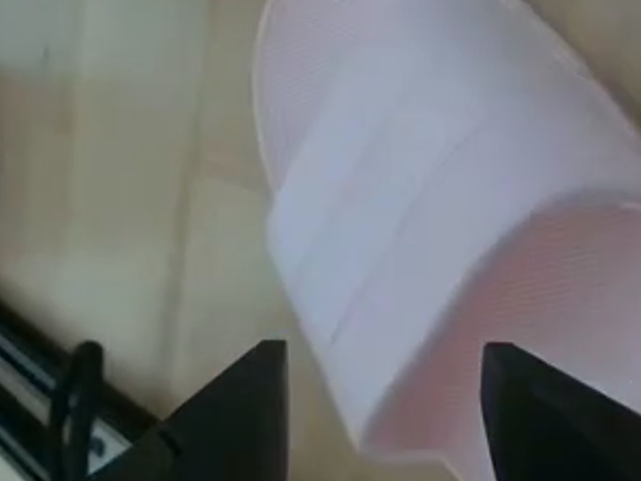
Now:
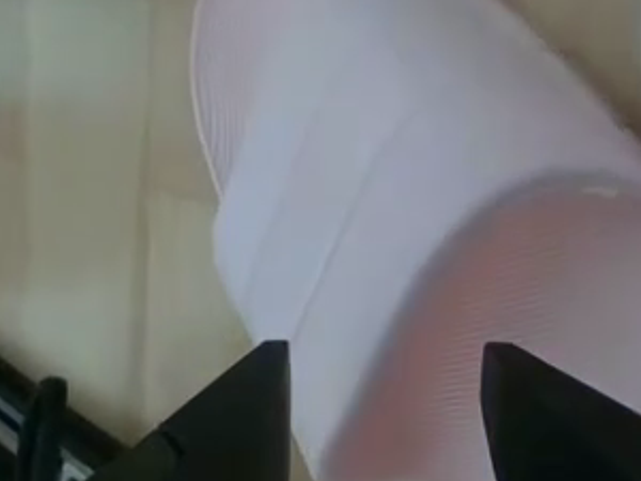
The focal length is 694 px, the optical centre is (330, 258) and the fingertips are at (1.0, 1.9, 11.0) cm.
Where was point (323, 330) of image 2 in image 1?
[371, 318]
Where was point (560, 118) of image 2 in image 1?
[598, 142]
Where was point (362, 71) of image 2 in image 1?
[427, 83]
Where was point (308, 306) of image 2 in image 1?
[357, 297]
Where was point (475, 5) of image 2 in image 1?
[529, 32]
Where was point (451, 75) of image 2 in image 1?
[508, 94]
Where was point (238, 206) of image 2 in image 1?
[293, 202]
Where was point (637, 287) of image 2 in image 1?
out of view
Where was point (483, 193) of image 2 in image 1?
[526, 206]
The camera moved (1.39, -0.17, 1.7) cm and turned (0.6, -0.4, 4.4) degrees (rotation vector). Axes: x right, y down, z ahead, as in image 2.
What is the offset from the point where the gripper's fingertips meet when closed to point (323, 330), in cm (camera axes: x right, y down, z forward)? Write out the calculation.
In image 1: (371, 318)
Lens distortion: small
With the camera's turn undone = (371, 318) rotated by (-0.6, 0.4, -4.4) degrees = (381, 322)
Parallax in x = 381 - 323 = 58 px
Pixels from centre = 381 - 330 = 51 px
Depth = (focal length * move right - pixels from centre * move ahead) / parallax = (694 * 1.39 - 51 * 1.7) / 58 = (964.66 - 86.7) / 58 = 877.96 / 58 = 15.1 cm
Right of the camera = (x - centre x) * depth / focal length = (323 - 330) * 15.1 / 694 = -0.2 cm
Down from the camera = (y - centre y) * depth / focal length = (330 - 258) * 15.1 / 694 = 1.6 cm
Offset = (right, down, depth) - fingertips = (-0.2, 1.6, 15.1) - (1.0, 1.9, 11.0) = (-1.2, -0.3, 4.1) cm
Between the fingers? no
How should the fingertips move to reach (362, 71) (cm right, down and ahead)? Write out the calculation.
In image 1: (427, 83)
Lens distortion: small
With the camera's turn undone = (427, 83) rotated by (-0.6, 0.4, -4.4) degrees = (418, 83)
Parallax in x = 418 - 362 = 56 px
Pixels from centre = 418 - 330 = 88 px
Depth = (focal length * move right - pixels from centre * move ahead) / parallax = (694 * 1.39 - 88 * 1.7) / 56 = (964.66 - 149.6) / 56 = 815.06 / 56 = 14.6 cm
Right of the camera = (x - centre x) * depth / focal length = (362 - 330) * 14.6 / 694 = 0.7 cm
Down from the camera = (y - centre y) * depth / focal length = (71 - 258) * 14.6 / 694 = -3.9 cm
Offset = (right, down, depth) - fingertips = (0.7, -3.9, 14.6) - (1.0, 1.9, 11.0) = (-0.3, -5.8, 3.6) cm
Between the fingers? no
